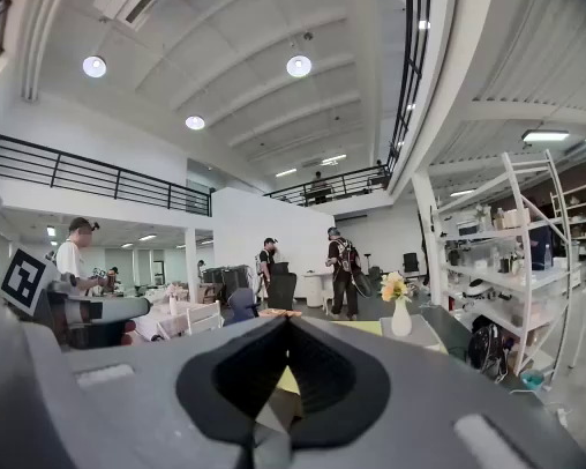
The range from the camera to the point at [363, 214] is 6.22 meters.
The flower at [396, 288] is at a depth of 0.76 meters.
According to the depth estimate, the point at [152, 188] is 4.12 meters from the camera.
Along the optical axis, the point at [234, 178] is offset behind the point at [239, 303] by 5.00 meters.
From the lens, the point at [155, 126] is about 4.08 meters away.
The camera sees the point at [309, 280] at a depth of 3.85 meters.
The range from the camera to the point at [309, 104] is 5.43 meters.
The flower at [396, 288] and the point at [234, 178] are 7.76 meters apart.
